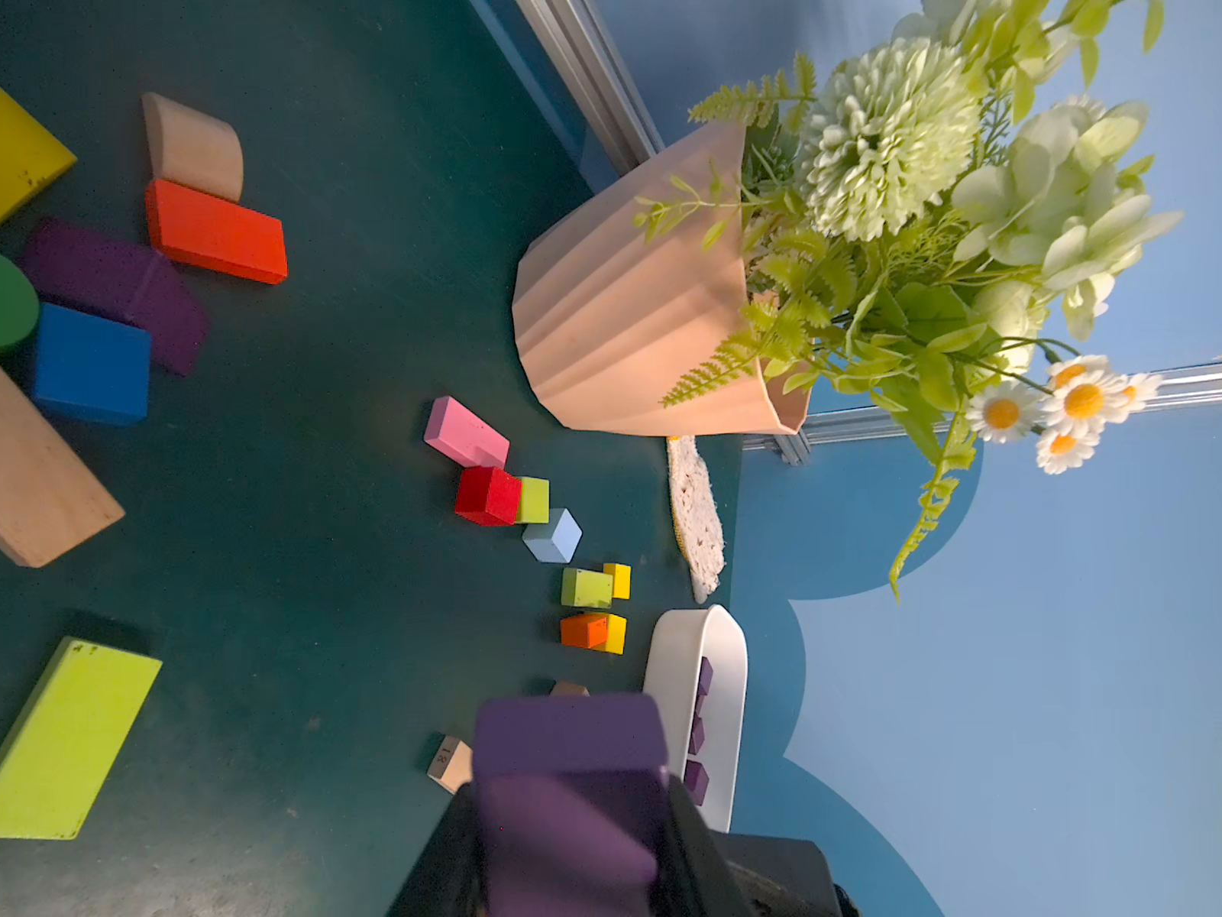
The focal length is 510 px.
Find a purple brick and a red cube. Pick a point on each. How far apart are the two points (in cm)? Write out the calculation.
Purple brick: at (91, 272), depth ≈ 18.4 cm
Red cube: at (488, 501), depth ≈ 32.5 cm
Gap in the image plane ≈ 14.4 cm
Depth gap = 32.5 - 18.4 = 14.1 cm
Distance = sqrt(gap in the image plane^2 + depth gap^2) = sqrt(14.4^2 + 14.1^2) = 20.2 cm
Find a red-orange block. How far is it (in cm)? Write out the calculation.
Position in the image: (208, 234)
Opposite edges: (205, 267), (227, 201)
Apparent span = sqrt((227 - 205)^2 + (267 - 201)^2) = 70 px
Real span ≈ 2.9 cm
Distance from the camera = focal length * real span / apparent span = 510 * 2.9 / 70 = 21.1 cm
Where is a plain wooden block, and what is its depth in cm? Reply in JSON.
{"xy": [30, 510], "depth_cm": 16.3}
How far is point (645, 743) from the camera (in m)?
0.08
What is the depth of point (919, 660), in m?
0.68
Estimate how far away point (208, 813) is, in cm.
22.6
